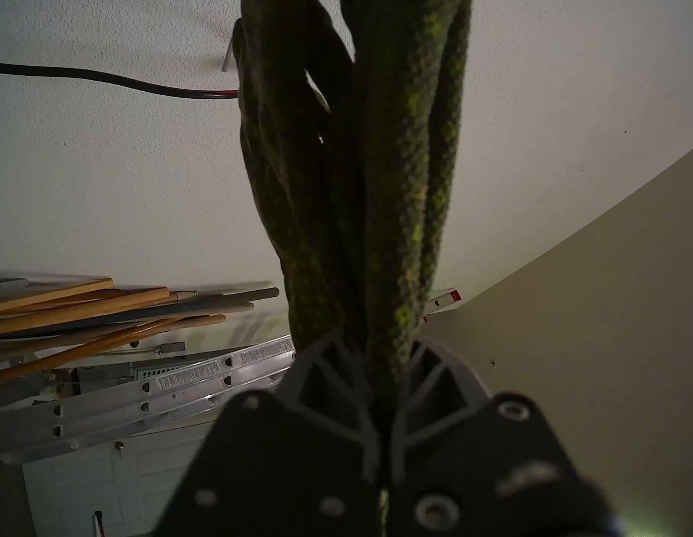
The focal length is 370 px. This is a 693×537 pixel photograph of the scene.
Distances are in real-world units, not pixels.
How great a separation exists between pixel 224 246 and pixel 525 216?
1184 millimetres

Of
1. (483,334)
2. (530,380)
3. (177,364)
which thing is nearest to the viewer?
(177,364)

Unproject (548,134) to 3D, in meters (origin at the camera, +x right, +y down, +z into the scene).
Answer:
(0.583, -0.383, 0.957)

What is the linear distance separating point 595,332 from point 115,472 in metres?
3.393

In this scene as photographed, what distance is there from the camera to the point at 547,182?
4.045 feet

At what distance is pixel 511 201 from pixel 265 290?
3.121 ft

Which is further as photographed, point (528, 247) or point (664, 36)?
point (528, 247)

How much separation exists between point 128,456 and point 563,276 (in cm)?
330.9

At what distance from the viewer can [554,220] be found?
5.282 feet

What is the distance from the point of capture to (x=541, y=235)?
1744 millimetres

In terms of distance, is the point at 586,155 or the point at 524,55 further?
the point at 586,155

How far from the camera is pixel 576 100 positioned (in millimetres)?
848

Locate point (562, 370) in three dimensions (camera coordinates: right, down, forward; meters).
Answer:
(1.254, 0.619, 2.011)

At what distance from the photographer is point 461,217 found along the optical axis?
129.2 cm

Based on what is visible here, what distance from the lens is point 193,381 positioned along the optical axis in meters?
1.341

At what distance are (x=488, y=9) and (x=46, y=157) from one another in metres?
0.828

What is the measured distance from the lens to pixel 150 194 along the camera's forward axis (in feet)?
2.472

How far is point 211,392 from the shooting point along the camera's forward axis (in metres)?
1.358

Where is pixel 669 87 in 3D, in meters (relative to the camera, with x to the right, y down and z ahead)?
(0.993, -0.545, 0.877)

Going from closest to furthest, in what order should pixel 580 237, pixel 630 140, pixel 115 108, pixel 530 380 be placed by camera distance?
1. pixel 115 108
2. pixel 630 140
3. pixel 580 237
4. pixel 530 380

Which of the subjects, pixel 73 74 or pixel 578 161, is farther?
pixel 578 161

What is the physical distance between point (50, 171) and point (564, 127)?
4.091ft

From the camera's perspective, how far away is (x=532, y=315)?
7.037 feet
